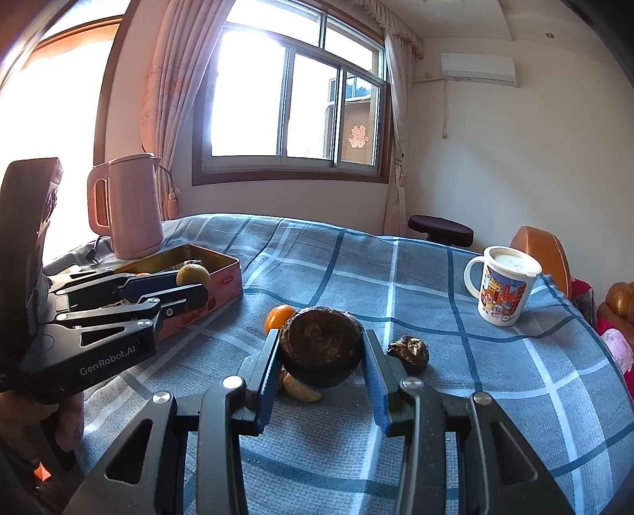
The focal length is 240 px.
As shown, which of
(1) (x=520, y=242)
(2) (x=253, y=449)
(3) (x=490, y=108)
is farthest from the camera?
(3) (x=490, y=108)

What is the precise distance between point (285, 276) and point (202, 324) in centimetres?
15.9

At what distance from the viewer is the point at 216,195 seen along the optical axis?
122.1cm

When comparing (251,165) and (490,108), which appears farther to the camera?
(490,108)

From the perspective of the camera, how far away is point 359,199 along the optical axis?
2071mm

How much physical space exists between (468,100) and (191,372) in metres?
2.79

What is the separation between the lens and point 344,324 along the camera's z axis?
0.356ft

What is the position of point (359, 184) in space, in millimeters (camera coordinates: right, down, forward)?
(344, -767, 2007)

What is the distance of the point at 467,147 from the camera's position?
71.89 inches

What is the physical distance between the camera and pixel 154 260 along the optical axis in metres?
0.33

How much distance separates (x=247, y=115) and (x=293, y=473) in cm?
162.5

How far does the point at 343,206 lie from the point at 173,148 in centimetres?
140.0

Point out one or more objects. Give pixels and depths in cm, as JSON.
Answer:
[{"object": "dark fruit", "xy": [321, 353], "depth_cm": 10.2}]

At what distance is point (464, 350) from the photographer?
241mm

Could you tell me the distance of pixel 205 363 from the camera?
20.5cm

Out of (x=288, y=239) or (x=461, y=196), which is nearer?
(x=288, y=239)

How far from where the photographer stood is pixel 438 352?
24.1 cm

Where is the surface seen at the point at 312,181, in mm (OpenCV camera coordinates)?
(-55, -651, 1653)
